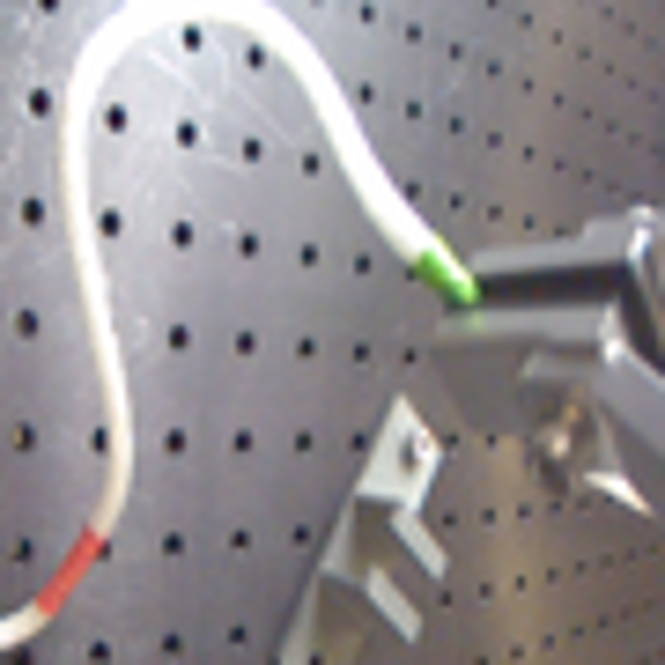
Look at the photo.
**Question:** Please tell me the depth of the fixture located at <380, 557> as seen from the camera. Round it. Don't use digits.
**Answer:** Twenty-eight centimetres.

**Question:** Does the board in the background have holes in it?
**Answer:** Yes, many small holes.

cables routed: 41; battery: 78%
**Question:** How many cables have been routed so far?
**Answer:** So far, 41 cables have been routed.

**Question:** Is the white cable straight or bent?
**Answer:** The white cable is bent into a curve.

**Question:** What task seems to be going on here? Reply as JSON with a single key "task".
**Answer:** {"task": "routing a cable on a perforated metal board with metal fixtures"}

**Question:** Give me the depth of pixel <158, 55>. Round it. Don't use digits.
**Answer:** Twenty-four centimetres.

